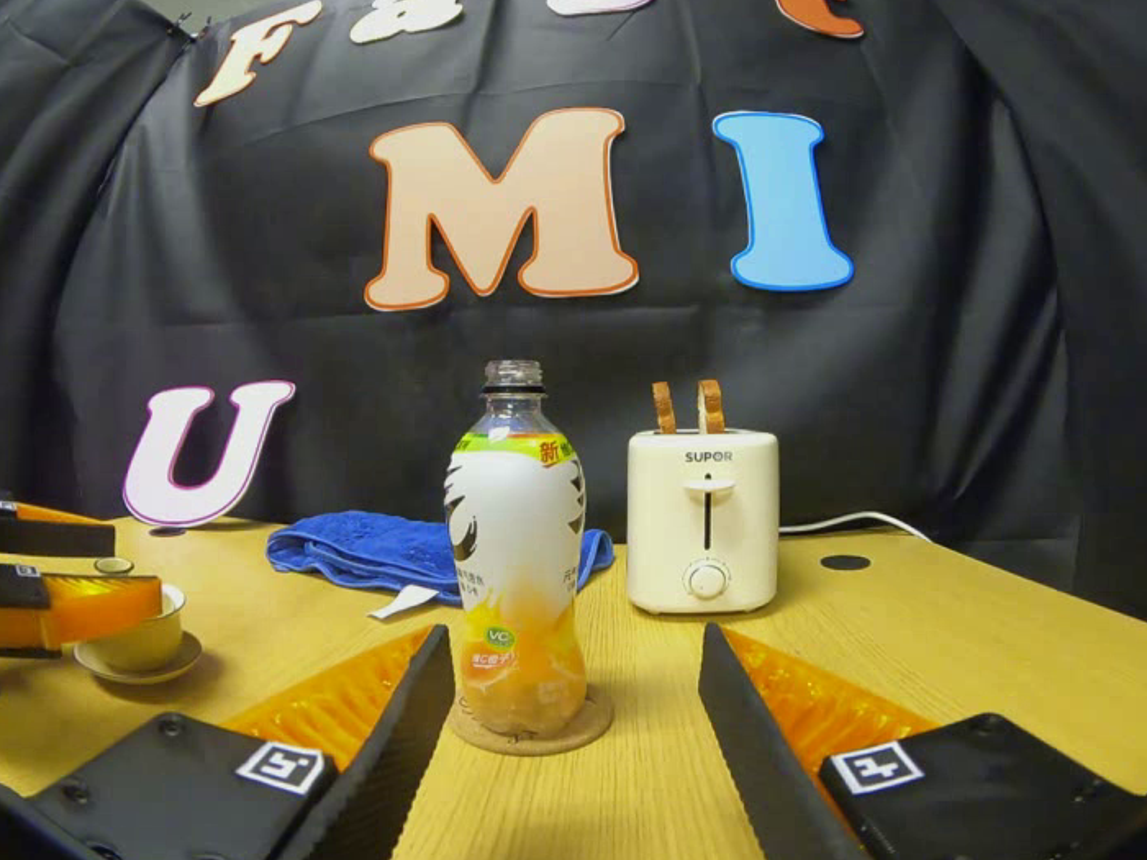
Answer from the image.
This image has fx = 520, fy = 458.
The toaster sits, compared with the bottle, to the right in the photo.
the depth move for the bottle to reach the toaster, relative to the camera, is farther
For the towel near 362,547 to get to the toaster, it must be dragged across the image to the right.
Compared with the towel near 362,547, the coaster near 589,724 sits to the right in the photo.
